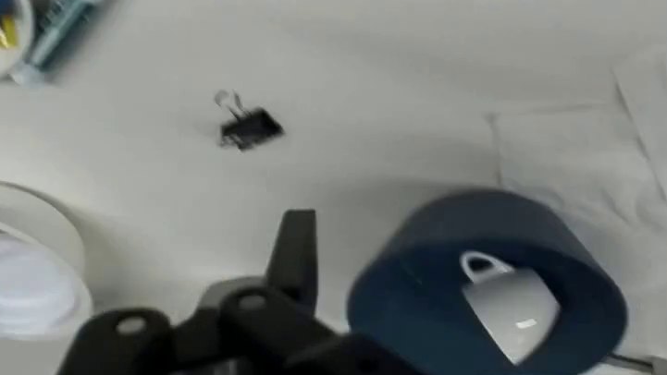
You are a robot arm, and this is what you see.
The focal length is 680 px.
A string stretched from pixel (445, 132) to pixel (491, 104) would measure 35 mm.
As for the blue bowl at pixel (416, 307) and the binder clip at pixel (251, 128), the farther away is the blue bowl.
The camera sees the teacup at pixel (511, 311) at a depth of 449 mm.
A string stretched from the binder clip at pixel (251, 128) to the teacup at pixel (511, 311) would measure 208 mm.
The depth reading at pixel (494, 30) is 348 mm.
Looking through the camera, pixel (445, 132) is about 405 mm away.
